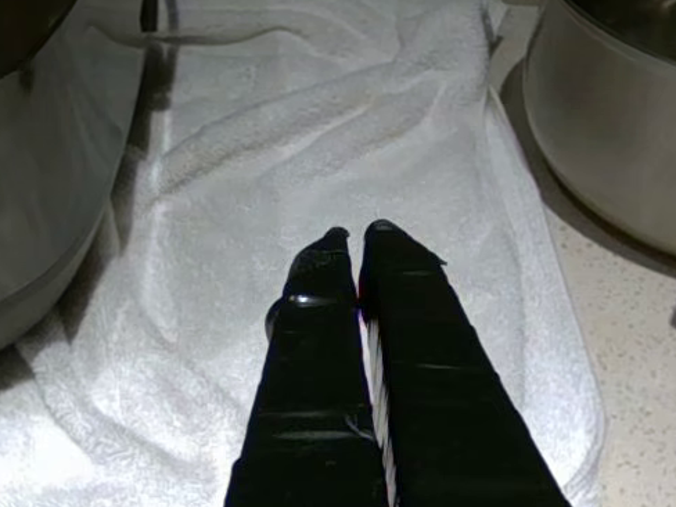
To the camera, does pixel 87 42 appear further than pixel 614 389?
No

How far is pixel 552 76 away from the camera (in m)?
0.477

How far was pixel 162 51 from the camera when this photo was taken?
0.564 m

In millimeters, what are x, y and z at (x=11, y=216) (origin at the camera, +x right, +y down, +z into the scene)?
(-119, -13, 320)

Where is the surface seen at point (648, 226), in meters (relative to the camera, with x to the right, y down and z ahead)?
(0.155, -0.013, 0.456)

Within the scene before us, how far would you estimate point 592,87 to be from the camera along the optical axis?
0.442 meters

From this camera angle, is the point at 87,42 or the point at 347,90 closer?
the point at 87,42

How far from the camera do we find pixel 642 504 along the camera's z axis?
0.369 meters

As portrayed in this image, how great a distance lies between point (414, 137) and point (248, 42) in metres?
0.132

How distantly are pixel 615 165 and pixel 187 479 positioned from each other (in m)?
0.258

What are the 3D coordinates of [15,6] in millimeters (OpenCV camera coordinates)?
(-106, -81, 292)

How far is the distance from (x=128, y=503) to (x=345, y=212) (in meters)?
0.198

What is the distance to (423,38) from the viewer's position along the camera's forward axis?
564 mm

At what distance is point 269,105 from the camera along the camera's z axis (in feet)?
1.734

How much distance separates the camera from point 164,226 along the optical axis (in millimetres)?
453

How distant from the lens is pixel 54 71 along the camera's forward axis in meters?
0.318

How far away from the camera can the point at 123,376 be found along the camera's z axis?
1.230ft

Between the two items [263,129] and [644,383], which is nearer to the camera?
[644,383]

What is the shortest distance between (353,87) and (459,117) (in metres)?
0.066

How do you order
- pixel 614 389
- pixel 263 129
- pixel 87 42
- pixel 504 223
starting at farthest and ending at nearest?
pixel 263 129, pixel 504 223, pixel 614 389, pixel 87 42

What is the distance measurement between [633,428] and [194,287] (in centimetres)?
21.1

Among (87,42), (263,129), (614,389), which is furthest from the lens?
(263,129)

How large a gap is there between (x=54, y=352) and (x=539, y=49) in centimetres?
30.0
